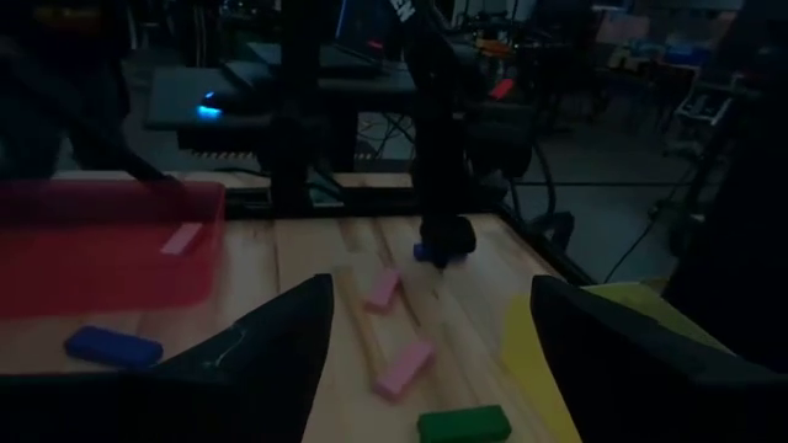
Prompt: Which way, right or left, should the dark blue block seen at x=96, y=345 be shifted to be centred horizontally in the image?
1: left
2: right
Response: 2

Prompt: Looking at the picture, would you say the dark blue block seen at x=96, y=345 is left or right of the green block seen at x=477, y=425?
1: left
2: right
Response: 1

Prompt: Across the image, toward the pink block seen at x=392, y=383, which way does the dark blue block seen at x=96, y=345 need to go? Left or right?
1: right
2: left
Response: 1

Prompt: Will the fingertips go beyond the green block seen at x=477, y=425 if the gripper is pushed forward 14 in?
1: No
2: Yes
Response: 2

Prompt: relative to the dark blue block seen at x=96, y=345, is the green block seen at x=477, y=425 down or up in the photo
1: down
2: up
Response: 1

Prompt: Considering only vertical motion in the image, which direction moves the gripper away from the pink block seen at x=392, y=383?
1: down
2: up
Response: 2

